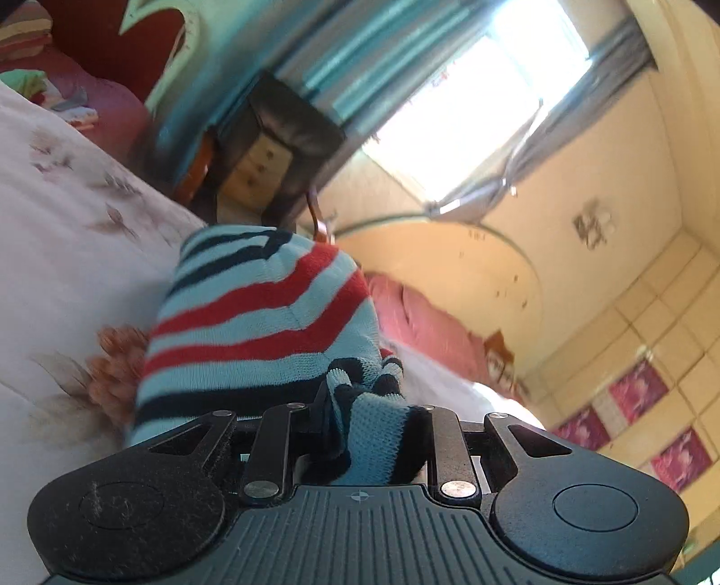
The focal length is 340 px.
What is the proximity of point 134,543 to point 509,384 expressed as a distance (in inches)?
99.66

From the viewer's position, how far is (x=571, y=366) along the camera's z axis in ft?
8.268

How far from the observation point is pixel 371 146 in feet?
4.678

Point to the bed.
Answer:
(68, 252)

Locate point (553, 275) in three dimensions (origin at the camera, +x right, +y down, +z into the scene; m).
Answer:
(1.338, -0.260, 2.064)

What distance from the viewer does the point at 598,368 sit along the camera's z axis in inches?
92.39

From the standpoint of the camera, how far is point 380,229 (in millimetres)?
1659

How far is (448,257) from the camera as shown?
1819 millimetres

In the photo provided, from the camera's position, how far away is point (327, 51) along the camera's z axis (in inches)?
40.86

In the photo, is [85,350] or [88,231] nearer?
[85,350]

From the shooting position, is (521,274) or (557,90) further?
(521,274)

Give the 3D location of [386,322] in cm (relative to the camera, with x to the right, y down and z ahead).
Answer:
(11.5, 4.8, 153.9)

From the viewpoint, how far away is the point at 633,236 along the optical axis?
6.563 ft

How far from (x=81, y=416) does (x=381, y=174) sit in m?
1.581

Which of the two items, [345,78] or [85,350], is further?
[345,78]

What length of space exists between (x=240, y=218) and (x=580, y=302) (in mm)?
2521

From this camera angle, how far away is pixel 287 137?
111.0 centimetres

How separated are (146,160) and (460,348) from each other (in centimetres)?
190.6
